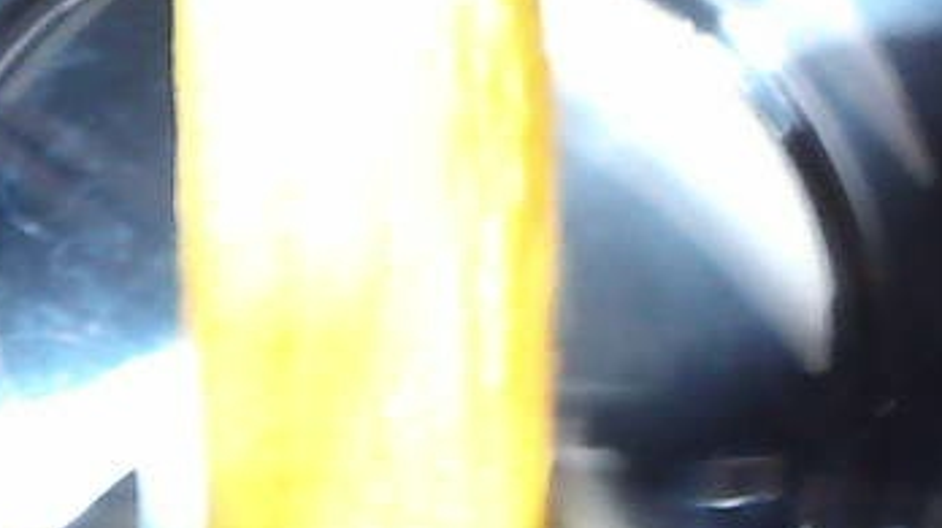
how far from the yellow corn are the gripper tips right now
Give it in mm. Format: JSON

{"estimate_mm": 40}

